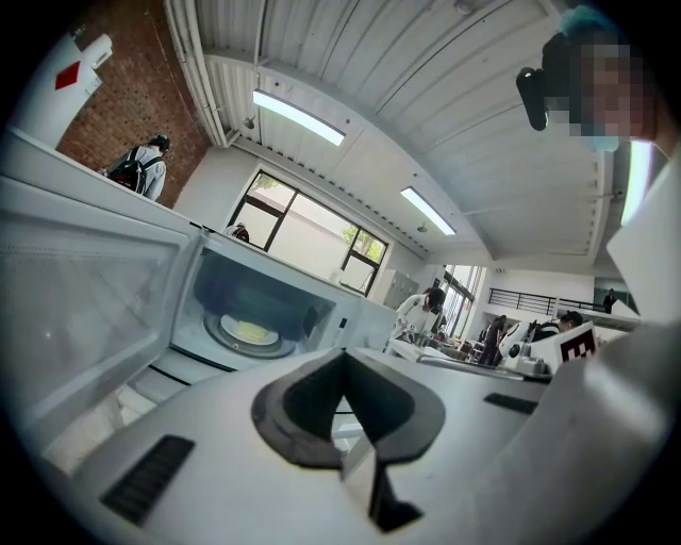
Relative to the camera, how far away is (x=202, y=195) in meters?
2.104

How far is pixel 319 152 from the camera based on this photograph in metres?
2.122

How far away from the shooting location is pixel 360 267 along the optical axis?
3522 mm

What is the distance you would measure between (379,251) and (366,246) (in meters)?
0.368

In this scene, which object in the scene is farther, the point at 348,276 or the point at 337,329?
the point at 348,276

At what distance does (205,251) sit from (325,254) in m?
3.011

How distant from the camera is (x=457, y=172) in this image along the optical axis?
1.468m

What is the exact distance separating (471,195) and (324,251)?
2.653m

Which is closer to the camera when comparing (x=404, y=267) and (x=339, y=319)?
(x=339, y=319)

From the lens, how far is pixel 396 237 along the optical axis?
11.584 ft

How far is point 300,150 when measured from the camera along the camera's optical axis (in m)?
2.203

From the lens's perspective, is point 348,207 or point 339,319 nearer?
point 339,319

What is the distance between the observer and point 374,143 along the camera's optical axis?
5.327ft

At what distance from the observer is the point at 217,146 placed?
2.072 meters

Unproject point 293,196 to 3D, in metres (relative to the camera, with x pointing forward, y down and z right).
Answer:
(2.881, -1.437, -0.933)

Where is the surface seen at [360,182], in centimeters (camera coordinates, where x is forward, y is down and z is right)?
(251.1, -149.1, 31.9)

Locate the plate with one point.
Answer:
(249, 333)

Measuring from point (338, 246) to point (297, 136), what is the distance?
211.2cm
